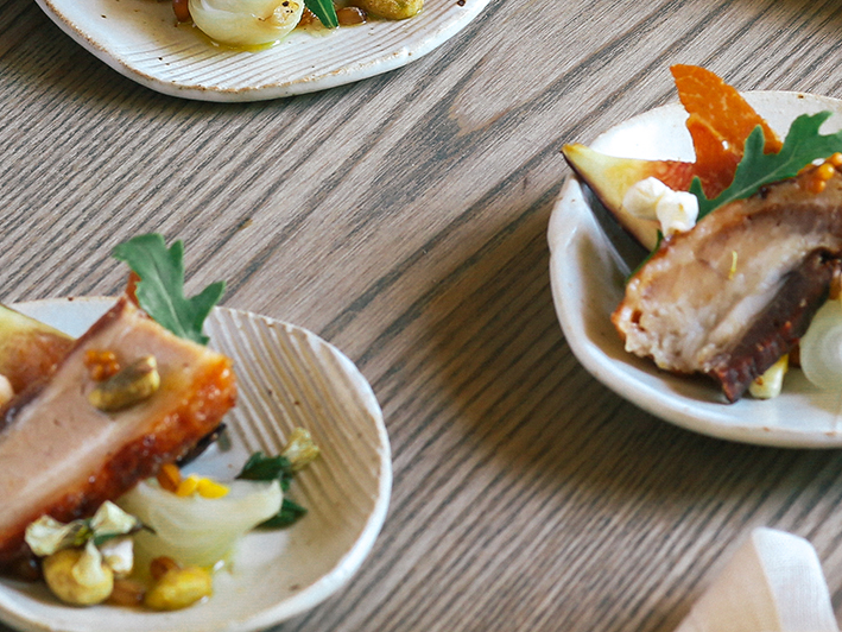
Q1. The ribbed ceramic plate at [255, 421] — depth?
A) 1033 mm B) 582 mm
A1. B

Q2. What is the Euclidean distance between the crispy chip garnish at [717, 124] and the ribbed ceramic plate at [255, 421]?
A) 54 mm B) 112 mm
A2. B

